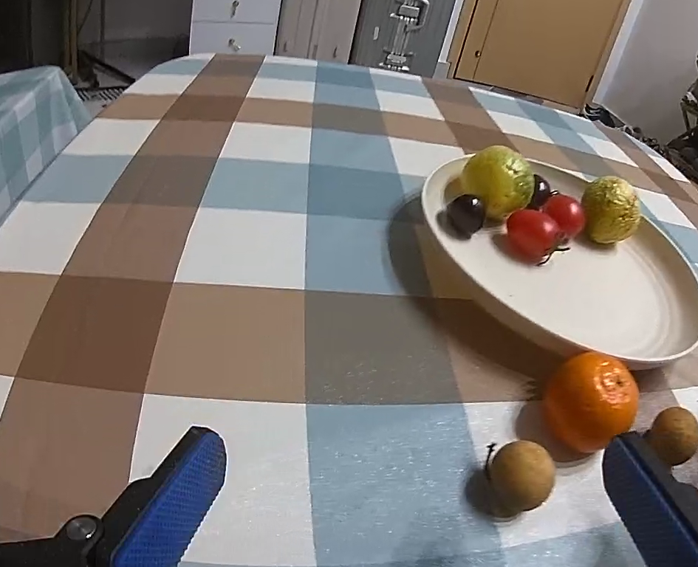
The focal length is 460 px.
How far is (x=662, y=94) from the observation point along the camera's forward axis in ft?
7.120

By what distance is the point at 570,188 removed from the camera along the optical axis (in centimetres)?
37.1

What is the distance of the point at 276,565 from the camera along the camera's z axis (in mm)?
144

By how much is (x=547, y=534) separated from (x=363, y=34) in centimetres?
199.0

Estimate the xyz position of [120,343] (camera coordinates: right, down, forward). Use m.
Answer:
(-0.116, 0.029, 0.207)

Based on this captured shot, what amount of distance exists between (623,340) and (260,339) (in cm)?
22.4

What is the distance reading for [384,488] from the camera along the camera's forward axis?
17.4cm

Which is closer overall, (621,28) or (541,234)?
(541,234)

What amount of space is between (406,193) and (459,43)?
8.770 feet

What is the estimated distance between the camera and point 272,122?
1.365 feet

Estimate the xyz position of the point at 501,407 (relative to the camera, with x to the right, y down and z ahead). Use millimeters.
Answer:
(75, 62, 212)

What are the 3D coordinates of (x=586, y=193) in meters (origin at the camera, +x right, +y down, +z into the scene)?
(0.194, -0.077, 0.334)

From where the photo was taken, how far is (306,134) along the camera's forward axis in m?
0.407

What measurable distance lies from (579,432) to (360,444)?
10.0 cm

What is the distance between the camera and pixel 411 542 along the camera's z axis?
0.157m

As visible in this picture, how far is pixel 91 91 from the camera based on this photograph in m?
1.771

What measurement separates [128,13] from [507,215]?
8.443ft

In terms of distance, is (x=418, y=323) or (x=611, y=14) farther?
(x=611, y=14)

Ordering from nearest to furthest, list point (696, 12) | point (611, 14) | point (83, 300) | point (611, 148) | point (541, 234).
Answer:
point (83, 300), point (541, 234), point (611, 148), point (696, 12), point (611, 14)

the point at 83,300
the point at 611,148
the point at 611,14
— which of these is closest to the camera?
the point at 83,300

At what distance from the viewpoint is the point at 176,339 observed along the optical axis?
0.216m

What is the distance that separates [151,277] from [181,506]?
0.596 ft

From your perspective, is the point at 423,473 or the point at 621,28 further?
the point at 621,28
